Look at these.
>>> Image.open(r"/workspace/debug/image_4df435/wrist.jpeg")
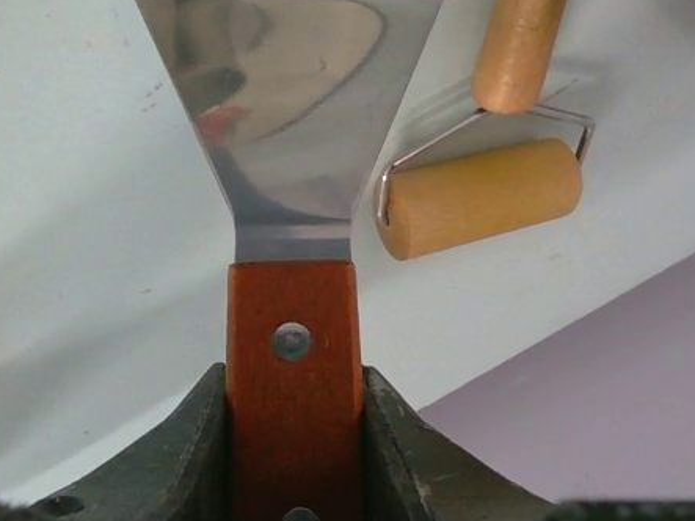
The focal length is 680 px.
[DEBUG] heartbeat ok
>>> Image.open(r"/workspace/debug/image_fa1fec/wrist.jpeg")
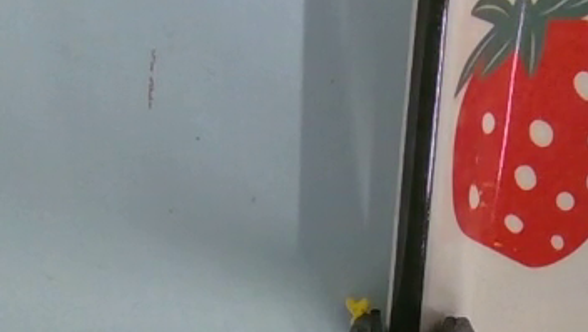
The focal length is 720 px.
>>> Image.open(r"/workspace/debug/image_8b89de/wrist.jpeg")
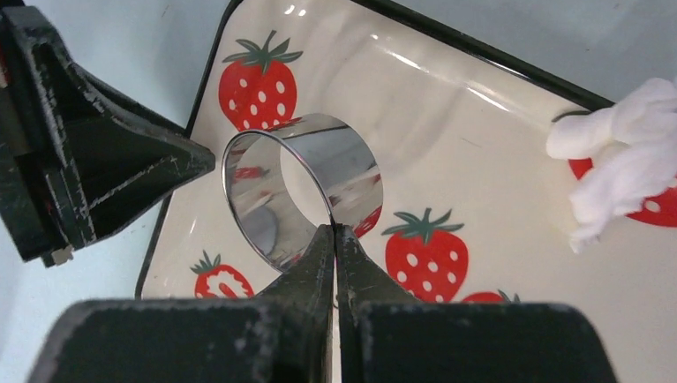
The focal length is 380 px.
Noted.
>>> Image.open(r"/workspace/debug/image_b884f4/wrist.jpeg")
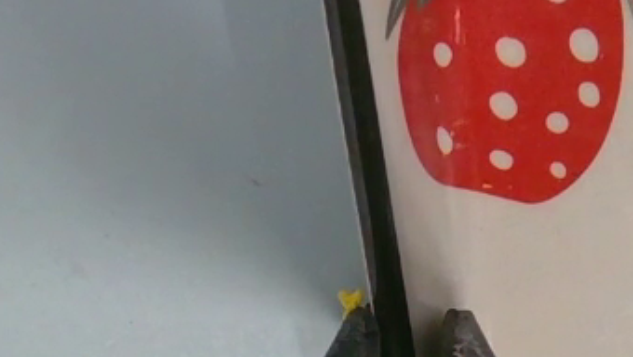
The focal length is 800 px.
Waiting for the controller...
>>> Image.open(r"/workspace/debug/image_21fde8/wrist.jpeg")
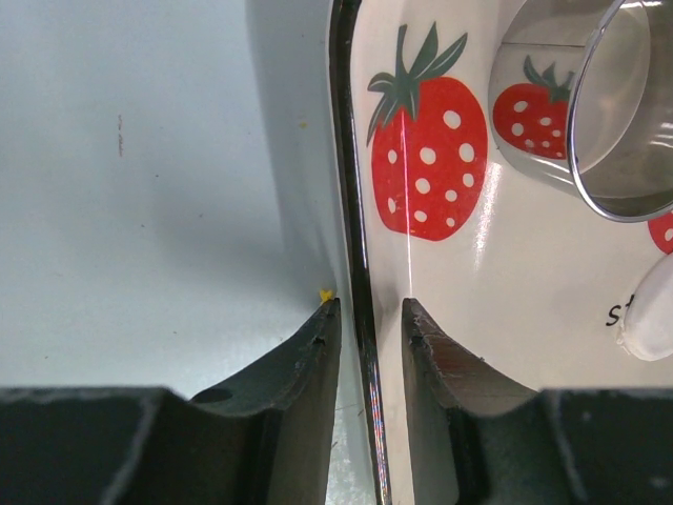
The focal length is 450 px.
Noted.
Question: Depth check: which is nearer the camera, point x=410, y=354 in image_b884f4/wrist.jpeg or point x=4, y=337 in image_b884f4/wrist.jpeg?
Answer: point x=410, y=354 in image_b884f4/wrist.jpeg

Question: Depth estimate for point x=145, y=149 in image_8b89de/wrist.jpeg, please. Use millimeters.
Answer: roughly 183 mm

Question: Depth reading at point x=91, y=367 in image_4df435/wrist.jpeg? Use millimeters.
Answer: roughly 336 mm

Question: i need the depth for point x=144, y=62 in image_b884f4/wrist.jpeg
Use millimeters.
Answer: roughly 127 mm

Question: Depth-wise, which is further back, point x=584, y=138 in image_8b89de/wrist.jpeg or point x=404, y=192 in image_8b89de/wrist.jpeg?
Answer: point x=404, y=192 in image_8b89de/wrist.jpeg

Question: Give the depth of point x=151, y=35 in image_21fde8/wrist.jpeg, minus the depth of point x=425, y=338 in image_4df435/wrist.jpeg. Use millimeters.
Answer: -348 mm

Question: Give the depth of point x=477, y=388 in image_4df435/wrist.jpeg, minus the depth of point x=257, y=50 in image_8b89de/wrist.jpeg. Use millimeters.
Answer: 355 mm

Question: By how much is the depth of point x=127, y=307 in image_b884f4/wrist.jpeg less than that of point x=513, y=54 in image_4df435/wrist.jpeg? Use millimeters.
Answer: 133 mm

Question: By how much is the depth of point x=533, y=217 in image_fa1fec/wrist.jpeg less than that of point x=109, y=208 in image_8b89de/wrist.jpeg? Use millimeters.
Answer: 41 mm

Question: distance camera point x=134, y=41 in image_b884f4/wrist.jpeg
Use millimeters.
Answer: roughly 126 mm

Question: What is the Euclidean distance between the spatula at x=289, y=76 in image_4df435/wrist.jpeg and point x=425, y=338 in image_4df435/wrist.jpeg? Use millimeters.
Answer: roughly 365 mm

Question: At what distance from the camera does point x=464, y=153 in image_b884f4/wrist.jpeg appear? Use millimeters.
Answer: roughly 140 mm

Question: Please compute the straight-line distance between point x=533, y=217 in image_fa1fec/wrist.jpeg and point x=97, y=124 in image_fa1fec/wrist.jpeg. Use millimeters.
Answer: roughly 84 mm

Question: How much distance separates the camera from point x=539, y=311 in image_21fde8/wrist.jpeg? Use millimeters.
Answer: roughly 180 mm

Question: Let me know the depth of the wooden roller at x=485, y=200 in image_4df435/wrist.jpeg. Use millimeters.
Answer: roughly 314 mm

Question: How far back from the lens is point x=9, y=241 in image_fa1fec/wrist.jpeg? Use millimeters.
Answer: roughly 131 mm

